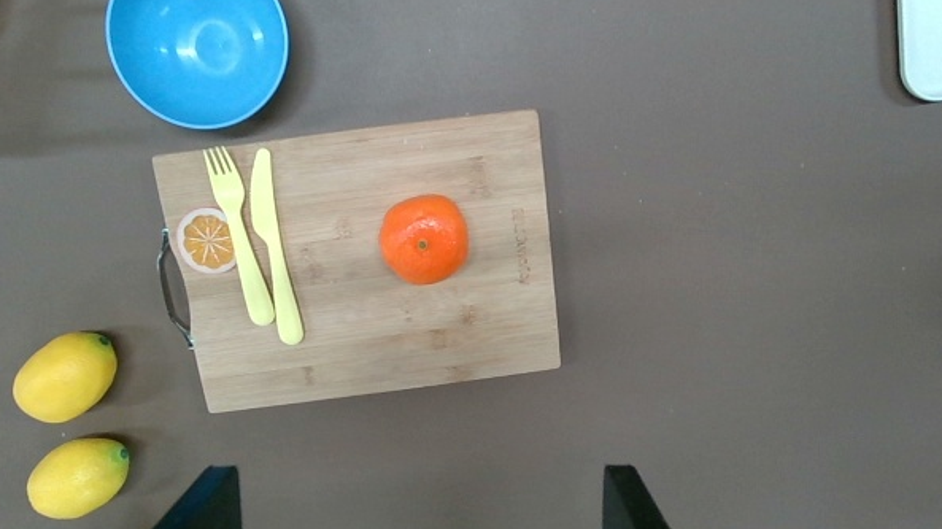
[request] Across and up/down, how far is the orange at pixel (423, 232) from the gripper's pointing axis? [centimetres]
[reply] 2.1 cm to the left, 4.5 cm up
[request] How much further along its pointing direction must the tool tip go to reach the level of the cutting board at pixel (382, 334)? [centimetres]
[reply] approximately 38.8 cm
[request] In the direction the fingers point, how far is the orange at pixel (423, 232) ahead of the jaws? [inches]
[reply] approximately 12.8 in
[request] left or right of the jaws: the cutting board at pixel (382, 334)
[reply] left
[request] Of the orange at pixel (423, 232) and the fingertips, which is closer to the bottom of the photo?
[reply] the fingertips
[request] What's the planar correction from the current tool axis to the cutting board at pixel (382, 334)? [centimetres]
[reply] 6.3 cm to the left, 5.1 cm down
